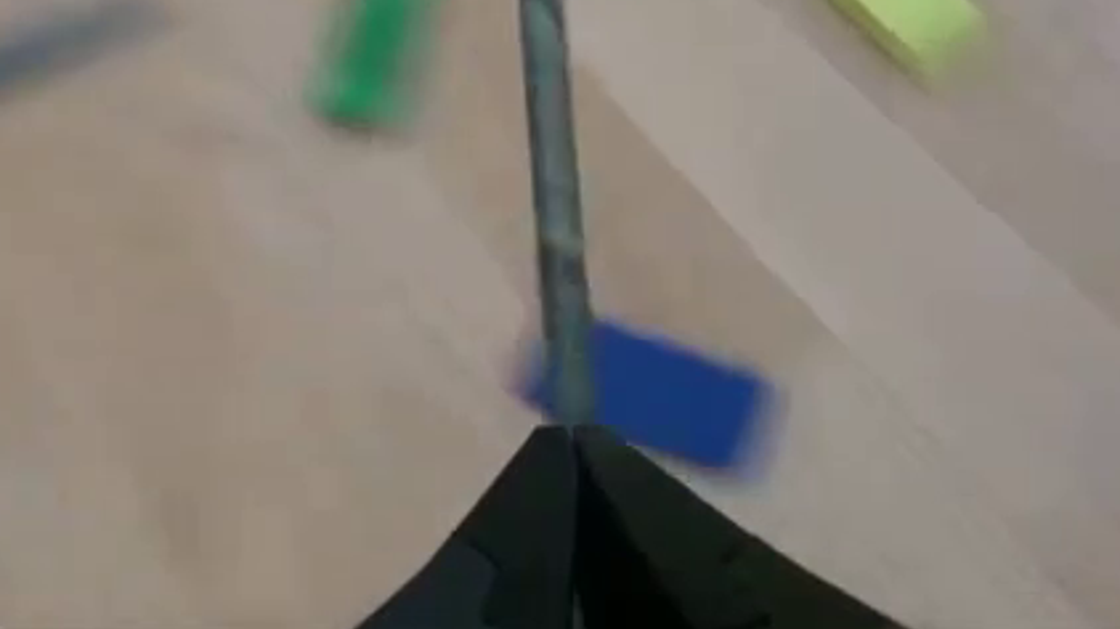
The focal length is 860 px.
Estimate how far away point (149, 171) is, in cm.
22.2
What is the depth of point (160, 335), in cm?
20.2
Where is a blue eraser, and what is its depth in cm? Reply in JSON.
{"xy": [680, 402], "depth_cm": 17.3}
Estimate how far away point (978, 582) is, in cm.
15.8
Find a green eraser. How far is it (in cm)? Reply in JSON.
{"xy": [922, 19], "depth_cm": 20.1}
